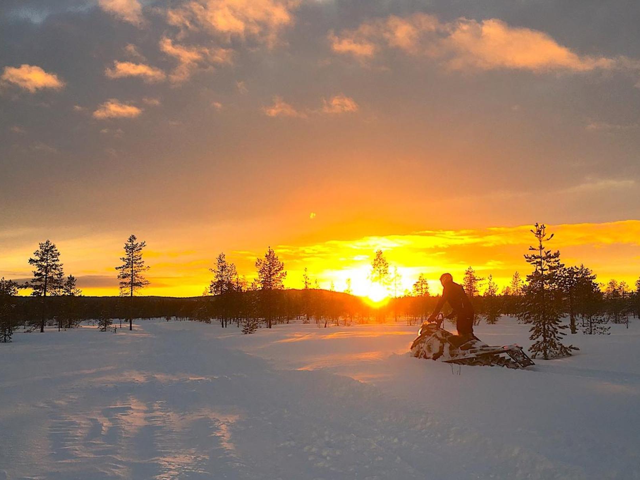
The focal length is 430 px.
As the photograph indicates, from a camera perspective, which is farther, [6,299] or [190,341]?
[6,299]

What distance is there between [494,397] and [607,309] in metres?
74.8

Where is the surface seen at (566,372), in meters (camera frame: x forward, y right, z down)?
(13.09, 7.85, 4.22)

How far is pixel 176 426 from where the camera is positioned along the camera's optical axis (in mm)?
9106

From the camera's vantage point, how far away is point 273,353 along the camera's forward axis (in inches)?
911

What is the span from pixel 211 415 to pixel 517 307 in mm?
15590

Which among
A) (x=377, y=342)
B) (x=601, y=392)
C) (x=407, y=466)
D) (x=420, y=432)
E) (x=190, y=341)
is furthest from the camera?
(x=190, y=341)

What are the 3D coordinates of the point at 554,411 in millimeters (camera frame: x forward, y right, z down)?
(8171, 4660, 3400)

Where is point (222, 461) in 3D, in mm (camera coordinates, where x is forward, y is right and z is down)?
(6686, -1488, 3406)

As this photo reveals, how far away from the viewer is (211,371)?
17585 mm

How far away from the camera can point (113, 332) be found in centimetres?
5704

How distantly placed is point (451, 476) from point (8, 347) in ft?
124

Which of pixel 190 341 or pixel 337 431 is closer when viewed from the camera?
pixel 337 431

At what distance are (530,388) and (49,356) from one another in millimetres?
26257

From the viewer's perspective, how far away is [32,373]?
1799cm

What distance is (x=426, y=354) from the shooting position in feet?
50.9

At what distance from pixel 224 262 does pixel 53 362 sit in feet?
183

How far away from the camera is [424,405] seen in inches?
362

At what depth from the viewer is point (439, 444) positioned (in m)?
6.97

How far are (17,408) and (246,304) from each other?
64855mm

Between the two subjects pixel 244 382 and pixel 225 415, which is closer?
pixel 225 415

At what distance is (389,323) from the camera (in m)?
63.1

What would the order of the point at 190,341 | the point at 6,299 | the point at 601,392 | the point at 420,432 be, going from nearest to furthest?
the point at 420,432 < the point at 601,392 < the point at 190,341 < the point at 6,299
